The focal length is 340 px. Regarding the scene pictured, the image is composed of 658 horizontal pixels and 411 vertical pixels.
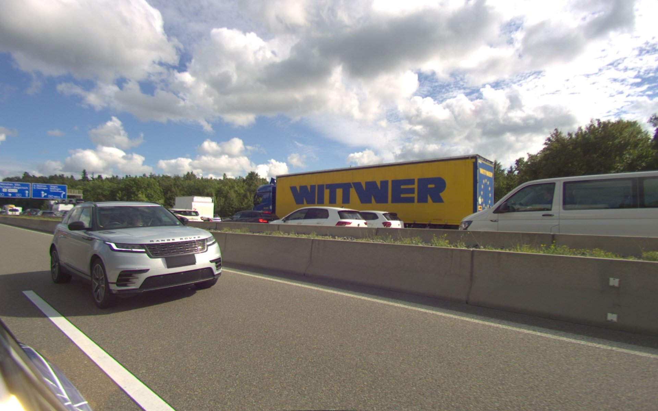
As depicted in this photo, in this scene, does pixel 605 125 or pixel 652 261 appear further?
pixel 605 125

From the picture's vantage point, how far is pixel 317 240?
7.54 m

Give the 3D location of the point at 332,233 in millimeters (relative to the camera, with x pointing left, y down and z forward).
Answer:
(-238, 735, 8864)

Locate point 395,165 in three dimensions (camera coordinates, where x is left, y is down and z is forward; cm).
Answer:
(-370, -195, 1776)

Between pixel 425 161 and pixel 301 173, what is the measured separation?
28.1 ft

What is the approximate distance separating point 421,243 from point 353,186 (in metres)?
13.1

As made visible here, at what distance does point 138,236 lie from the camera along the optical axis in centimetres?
730

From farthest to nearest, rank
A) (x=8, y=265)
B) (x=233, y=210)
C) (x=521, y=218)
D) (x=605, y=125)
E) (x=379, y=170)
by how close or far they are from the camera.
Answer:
(x=233, y=210)
(x=605, y=125)
(x=379, y=170)
(x=8, y=265)
(x=521, y=218)

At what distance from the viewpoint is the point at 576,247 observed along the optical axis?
544 cm

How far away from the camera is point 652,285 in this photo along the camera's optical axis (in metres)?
4.00

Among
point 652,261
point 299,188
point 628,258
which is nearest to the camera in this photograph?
point 652,261

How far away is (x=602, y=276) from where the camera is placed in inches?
168

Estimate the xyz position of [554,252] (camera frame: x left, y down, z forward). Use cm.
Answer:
(-327, 67, 485)

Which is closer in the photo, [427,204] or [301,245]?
[301,245]

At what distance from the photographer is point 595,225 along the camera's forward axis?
6.34 m

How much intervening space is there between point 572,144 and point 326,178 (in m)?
22.4

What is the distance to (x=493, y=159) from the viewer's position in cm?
1610

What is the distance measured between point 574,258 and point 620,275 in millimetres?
480

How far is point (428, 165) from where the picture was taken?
1659 cm

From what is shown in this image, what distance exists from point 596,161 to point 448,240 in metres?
28.1

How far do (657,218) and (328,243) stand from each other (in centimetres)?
581

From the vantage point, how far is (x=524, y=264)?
4.87 m

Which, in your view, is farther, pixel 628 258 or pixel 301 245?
pixel 301 245
